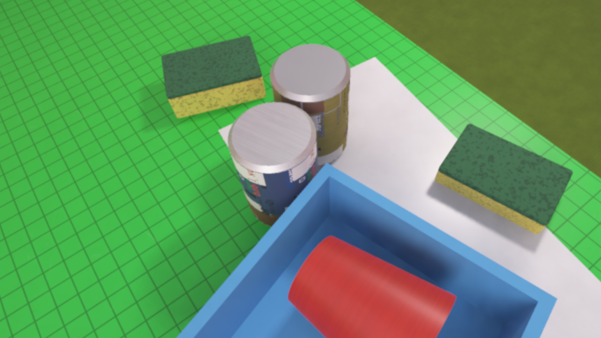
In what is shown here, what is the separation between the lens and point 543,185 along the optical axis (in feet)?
1.31

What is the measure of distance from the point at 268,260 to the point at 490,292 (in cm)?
17.7

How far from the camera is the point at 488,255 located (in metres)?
0.39

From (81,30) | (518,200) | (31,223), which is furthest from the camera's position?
(81,30)

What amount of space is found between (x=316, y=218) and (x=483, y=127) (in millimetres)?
227

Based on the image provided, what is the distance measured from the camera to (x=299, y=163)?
334 millimetres

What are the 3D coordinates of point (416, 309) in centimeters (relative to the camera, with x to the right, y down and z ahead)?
(7.8, 9.4, 28.3)

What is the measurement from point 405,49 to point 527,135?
186mm

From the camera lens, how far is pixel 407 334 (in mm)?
275

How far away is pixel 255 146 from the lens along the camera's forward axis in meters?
0.34

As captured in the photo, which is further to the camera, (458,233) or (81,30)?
(81,30)

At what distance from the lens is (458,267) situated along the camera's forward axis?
33.4cm

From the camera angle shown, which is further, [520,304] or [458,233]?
[458,233]

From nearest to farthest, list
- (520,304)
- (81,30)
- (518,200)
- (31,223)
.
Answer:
(520,304) < (518,200) < (31,223) < (81,30)

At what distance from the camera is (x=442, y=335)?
1.161 ft

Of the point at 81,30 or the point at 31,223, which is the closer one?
the point at 31,223

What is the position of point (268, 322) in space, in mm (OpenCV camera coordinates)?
(-28, 134, 370)

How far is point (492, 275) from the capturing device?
0.31 metres

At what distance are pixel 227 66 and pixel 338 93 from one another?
17.9 cm

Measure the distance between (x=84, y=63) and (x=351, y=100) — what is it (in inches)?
14.31

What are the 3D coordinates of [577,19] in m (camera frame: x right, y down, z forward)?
(1.127, -0.610, 1.706)

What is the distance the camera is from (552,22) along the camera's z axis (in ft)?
5.59

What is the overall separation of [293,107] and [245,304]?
17.1 cm
